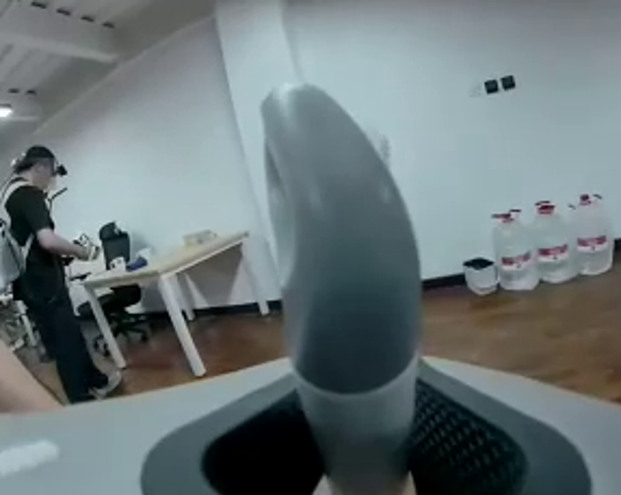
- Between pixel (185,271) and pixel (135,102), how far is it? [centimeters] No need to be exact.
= 171
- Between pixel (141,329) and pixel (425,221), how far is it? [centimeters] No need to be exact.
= 287
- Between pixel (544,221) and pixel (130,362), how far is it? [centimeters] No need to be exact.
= 333
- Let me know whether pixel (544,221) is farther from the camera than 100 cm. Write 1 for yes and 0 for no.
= 1
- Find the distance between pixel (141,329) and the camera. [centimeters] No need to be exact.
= 320
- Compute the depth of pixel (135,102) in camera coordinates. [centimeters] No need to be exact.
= 289
